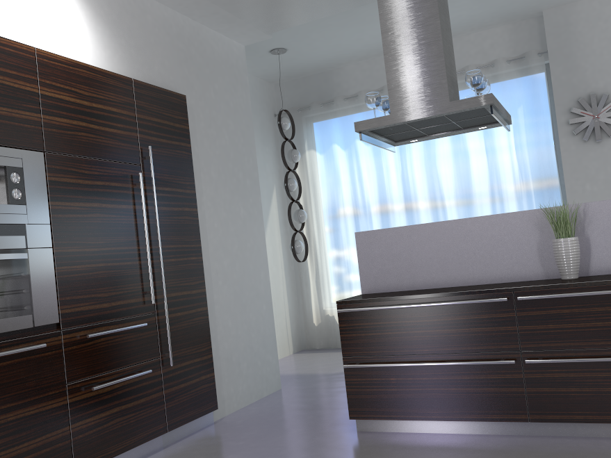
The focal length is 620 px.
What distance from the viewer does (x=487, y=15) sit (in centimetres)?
655

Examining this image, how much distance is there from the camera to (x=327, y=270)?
7766 millimetres

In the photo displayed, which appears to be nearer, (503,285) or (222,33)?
(503,285)

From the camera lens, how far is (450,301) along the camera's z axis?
3.67m

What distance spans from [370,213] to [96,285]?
439 centimetres

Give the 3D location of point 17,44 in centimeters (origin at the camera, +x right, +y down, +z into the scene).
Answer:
(-158, -101, 338)

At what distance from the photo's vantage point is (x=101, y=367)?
3.63m

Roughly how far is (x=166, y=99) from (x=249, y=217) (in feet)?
4.55

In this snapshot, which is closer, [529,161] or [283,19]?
[283,19]

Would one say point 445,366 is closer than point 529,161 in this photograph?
Yes

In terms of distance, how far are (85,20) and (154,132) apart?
0.84 m

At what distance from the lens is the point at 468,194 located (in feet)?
23.0

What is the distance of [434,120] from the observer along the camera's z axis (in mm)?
4470

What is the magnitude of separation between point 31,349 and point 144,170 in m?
1.49

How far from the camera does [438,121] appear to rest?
453cm

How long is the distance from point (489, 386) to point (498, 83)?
4242 mm

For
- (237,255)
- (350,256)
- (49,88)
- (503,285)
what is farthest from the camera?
(350,256)

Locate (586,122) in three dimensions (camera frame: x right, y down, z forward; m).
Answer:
(2.87, -1.09, 6.34)

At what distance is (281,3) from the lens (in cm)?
495

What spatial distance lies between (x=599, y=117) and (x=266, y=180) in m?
3.76

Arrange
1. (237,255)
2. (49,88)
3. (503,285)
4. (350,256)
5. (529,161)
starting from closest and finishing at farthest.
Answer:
(49,88) → (503,285) → (237,255) → (529,161) → (350,256)

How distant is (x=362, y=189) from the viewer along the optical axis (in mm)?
7561

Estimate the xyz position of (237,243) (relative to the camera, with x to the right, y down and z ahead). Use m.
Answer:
(-0.58, 0.12, 5.25)
